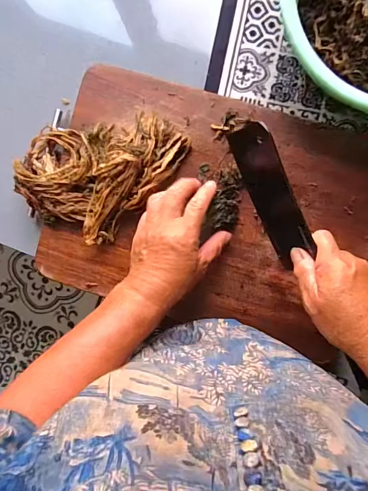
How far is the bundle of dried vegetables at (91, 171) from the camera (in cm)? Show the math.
Edge pixels: (146, 114), (45, 222)
True span ≈ 17.8 cm
Apparent span = √((146 - 45)² + (222 - 114)²) = 148 px
Focal length ≈ 360 px
Depth = focal length · true span / apparent span = 360 · 17.8 / 148 = 43.3 cm
